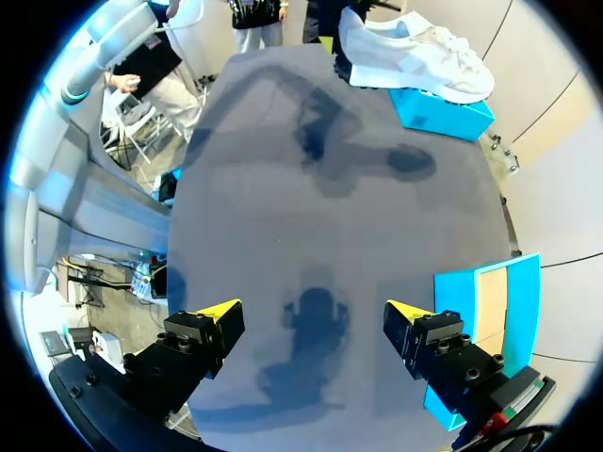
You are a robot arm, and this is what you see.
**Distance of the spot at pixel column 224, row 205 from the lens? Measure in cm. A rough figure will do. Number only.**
43

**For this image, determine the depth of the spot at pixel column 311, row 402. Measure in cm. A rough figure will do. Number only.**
33

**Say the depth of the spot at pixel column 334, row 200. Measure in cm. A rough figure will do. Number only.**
43

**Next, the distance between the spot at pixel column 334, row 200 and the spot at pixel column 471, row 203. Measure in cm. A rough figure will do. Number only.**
39

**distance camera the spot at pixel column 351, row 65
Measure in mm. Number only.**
195

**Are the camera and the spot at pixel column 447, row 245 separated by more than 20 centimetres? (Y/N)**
Y

